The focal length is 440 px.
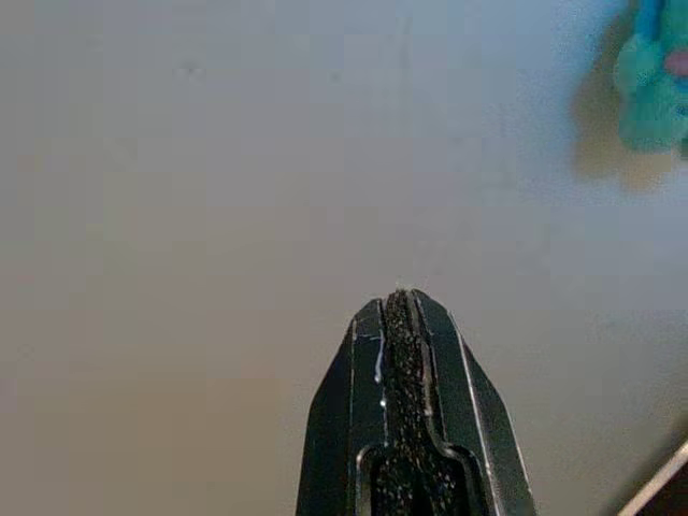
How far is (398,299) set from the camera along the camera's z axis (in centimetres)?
10.0

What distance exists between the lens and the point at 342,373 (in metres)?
0.081

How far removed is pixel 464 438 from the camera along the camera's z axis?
2.59 inches

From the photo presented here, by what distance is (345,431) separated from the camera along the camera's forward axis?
0.070m

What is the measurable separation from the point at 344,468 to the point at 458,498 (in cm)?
1.7

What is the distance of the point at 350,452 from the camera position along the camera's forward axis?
67mm

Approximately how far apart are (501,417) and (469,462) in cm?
1.3

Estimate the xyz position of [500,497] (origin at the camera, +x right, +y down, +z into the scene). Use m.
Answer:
(0.021, 0.033, 0.061)

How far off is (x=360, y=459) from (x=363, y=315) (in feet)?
0.113

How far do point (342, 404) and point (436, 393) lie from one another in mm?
16

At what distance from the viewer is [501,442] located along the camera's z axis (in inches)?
2.68

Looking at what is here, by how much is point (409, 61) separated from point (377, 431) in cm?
15.6

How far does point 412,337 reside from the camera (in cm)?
8.4

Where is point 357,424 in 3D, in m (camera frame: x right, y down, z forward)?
(0.002, 0.026, 0.070)

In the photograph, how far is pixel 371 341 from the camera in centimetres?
8.5

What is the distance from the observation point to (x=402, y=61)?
7.04 inches

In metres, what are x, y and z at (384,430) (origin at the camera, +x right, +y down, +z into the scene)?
(0.006, 0.027, 0.069)

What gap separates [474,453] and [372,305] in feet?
0.135
